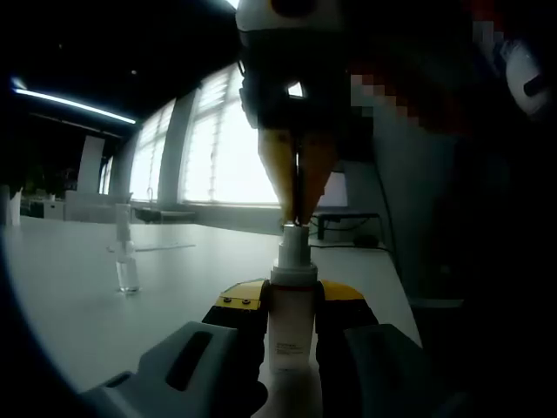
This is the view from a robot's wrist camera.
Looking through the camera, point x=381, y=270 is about 34.3 centimetres away.
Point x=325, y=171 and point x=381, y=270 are 35.3 centimetres apart.
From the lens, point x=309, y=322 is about 8.9 centimetres away.
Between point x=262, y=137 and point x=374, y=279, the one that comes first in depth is point x=262, y=137.
